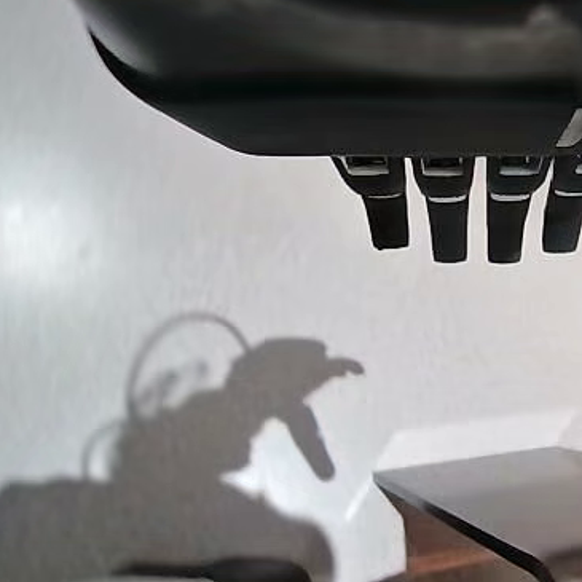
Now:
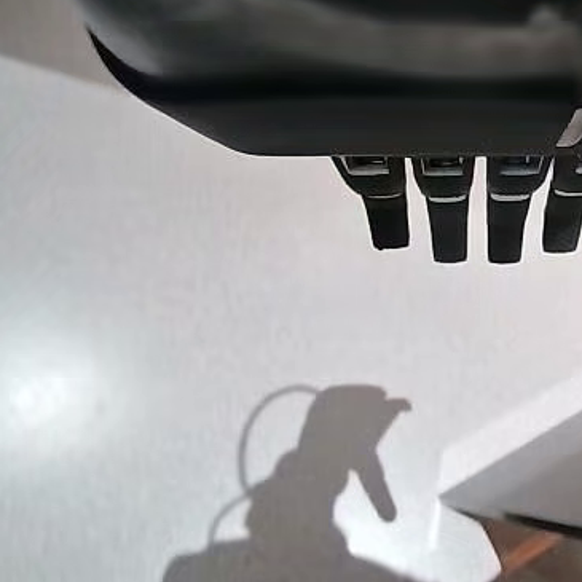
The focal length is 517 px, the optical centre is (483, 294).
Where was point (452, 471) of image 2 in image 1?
[398, 453]
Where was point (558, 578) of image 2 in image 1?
out of view
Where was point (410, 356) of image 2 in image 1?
[400, 328]
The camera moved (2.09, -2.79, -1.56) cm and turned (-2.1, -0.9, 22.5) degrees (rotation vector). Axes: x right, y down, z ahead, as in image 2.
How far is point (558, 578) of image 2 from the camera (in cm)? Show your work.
In image 1: out of view, so can't triangulate
Estimated depth ~ 66.5 cm
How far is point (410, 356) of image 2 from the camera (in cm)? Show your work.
In image 1: (400, 328)
Lens distortion: small
Corrected for the turn = (400, 328) rotated by (2.1, 0.9, -22.5) degrees = (424, 337)
Parallax in y = 337 - 356 = -19 px
Pixels from centre = 337 - 294 = 43 px
Depth = (focal length * move down - pixels from centre * move ahead) / parallax = (517 * (-2.79) - 43 * (-1.56)) / (-19) = (-1442.43 - (-67.08)) / (-19) = -1375.35 / (-19) = 72.4 cm
